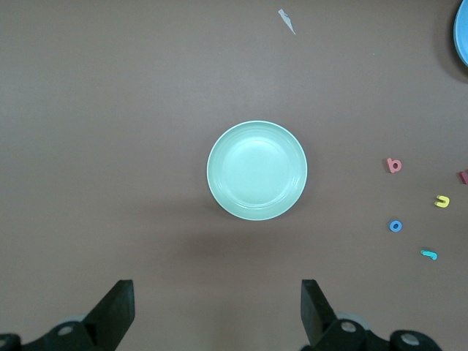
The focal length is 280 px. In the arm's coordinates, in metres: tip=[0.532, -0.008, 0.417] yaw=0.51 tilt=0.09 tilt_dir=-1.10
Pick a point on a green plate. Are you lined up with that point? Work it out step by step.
Green plate: pixel (257, 162)
Going straight down, the gripper lands at: (231, 173)
Error right in the picture ≈ 0.052 m
Error up in the picture ≈ 0.021 m
Picture right, in the arm's axes = (cos(yaw), sin(yaw)) = (cos(0.51), sin(0.51)) = (0.873, 0.488)
Picture up, in the arm's axes = (-sin(yaw), cos(yaw)) = (-0.488, 0.873)
Move = error right × picture right + error up × picture up = 0.052 × (0.873, 0.488) + 0.021 × (-0.488, 0.873) = (0.035, 0.044) m
Goal = tip + move = (0.532, -0.008) + (0.035, 0.044) = (0.567, 0.036) m
Length of the move = √(0.035² + 0.044²) = 0.056 m
Lined up (within 0.02 m)? 0.056 ≥ 0.02, so no
